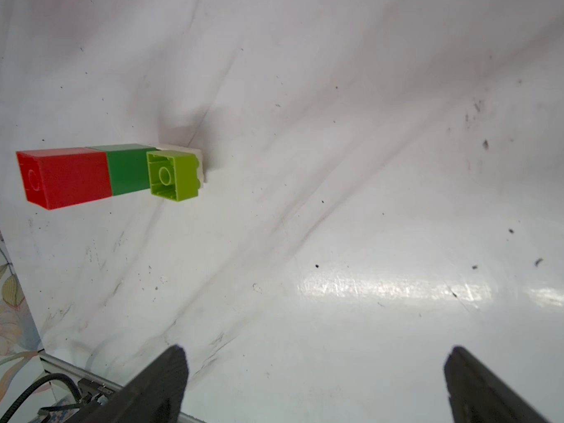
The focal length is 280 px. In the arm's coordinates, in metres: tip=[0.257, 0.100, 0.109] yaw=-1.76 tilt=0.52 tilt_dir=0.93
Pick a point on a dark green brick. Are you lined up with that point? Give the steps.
Dark green brick: at (128, 174)
Spot straight below the gripper: (387, 256)
Error right in the picture ≈ -0.186 m
Error up in the picture ≈ 0.043 m
Picture right, in the arm's axes = (cos(yaw), sin(yaw)) = (cos(-1.76), sin(-1.76)) = (-0.188, -0.982)
Picture up, in the arm's axes = (-sin(yaw), cos(yaw)) = (0.982, -0.188)
Move = error right × picture right + error up × picture up = -0.186 × (-0.188, -0.982) + 0.043 × (0.982, -0.188) = (0.077, 0.175) m
New position = tip + move = (0.257, 0.100) + (0.077, 0.175) = (0.334, 0.275) m
Distance to move = √(0.077² + 0.175²) = 0.191 m
Lined up (within 0.02 m)? 0.191 ≥ 0.02, so no
